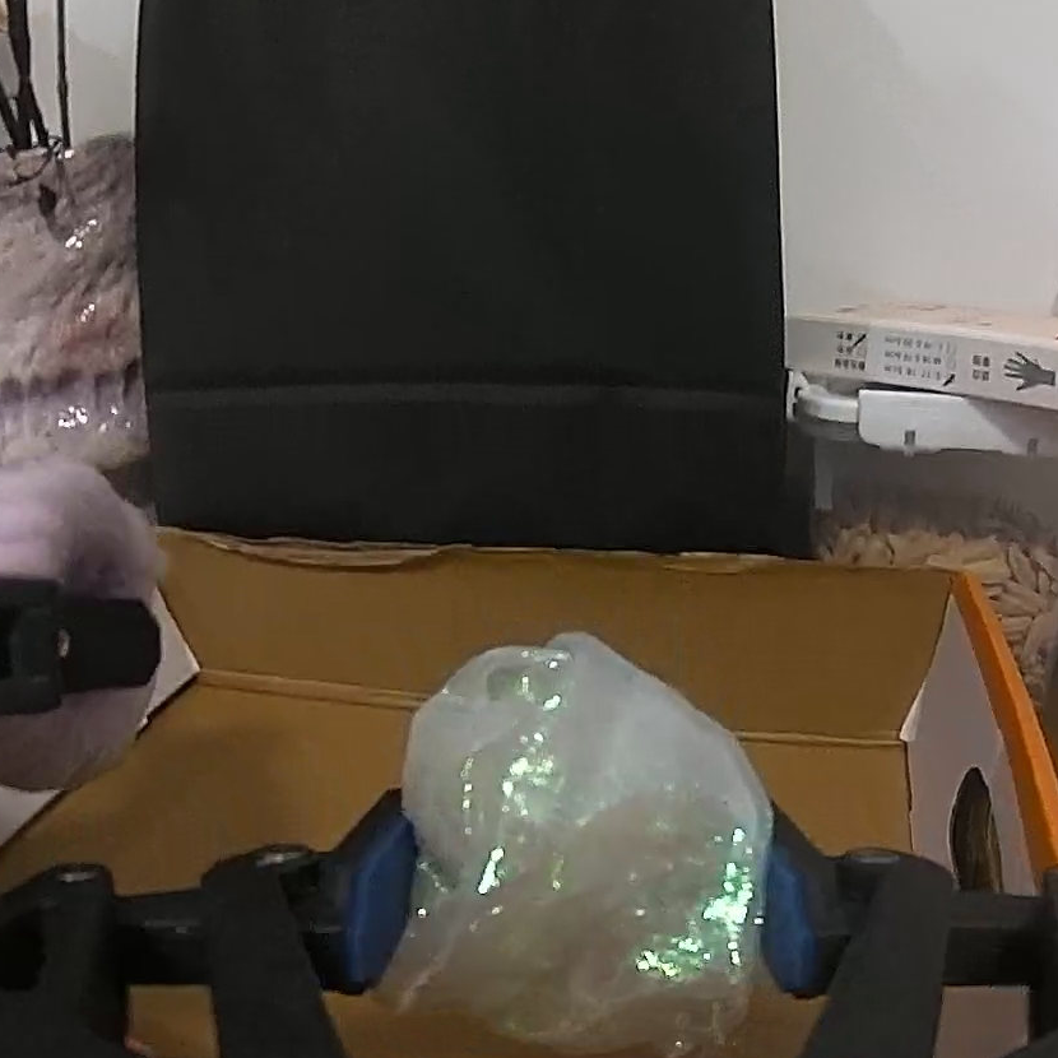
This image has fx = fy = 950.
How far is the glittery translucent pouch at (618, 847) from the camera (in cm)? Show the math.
True size ≈ 4.5 cm
Endpoints: (414, 826), (763, 862)
Apparent size = sqrt((763 - 414)^2 + (862 - 826)^2) = 351 px
Distance from the camera = focal length * true size / apparent size = 950 * 4.5 / 351 = 12.2 cm
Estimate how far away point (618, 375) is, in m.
0.306
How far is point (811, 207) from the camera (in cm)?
37.8
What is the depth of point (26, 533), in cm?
16.0
